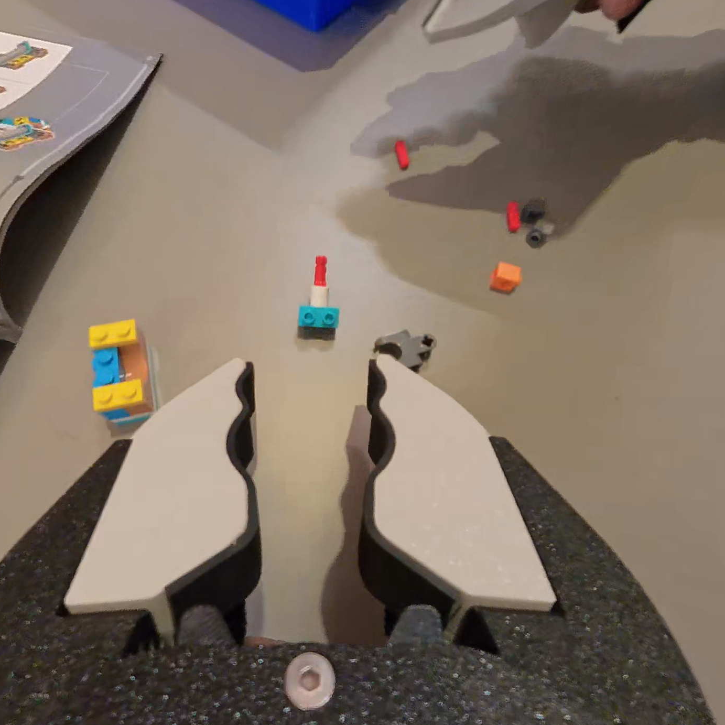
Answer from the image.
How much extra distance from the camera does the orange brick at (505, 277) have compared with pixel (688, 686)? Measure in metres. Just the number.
0.140

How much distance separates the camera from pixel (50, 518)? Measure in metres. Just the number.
0.066

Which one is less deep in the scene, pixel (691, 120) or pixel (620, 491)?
pixel (620, 491)

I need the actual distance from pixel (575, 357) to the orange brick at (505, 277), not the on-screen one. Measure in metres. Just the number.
0.045

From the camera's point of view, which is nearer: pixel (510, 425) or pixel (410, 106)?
pixel (510, 425)

